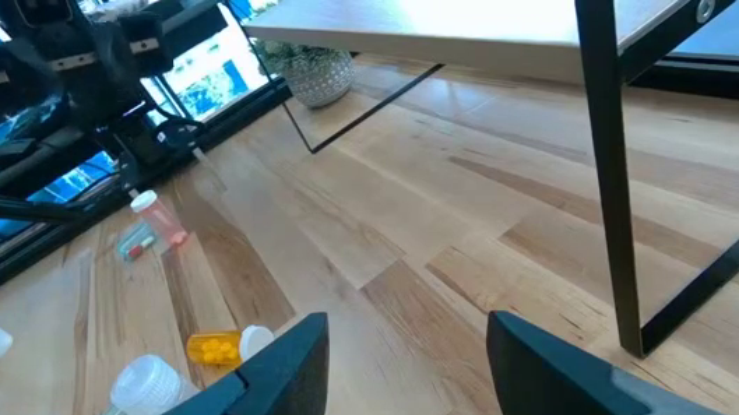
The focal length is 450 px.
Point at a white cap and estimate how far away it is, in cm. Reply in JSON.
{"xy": [256, 336], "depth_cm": 29.3}
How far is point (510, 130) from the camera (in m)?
0.38
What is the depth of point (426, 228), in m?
0.33
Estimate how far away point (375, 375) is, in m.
0.26
